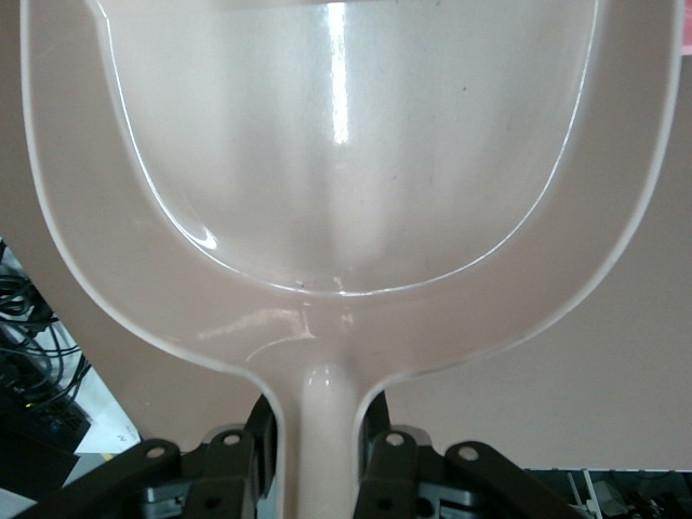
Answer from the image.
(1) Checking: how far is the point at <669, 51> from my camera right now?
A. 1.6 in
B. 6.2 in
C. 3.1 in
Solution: B
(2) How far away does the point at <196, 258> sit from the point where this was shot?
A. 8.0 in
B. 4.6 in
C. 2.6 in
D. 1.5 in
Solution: A
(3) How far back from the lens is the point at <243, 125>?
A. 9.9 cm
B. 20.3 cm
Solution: B
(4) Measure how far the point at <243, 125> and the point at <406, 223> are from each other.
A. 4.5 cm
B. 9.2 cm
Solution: B
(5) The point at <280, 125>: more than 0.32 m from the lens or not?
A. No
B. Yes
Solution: A
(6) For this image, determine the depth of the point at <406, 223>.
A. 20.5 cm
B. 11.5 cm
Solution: A
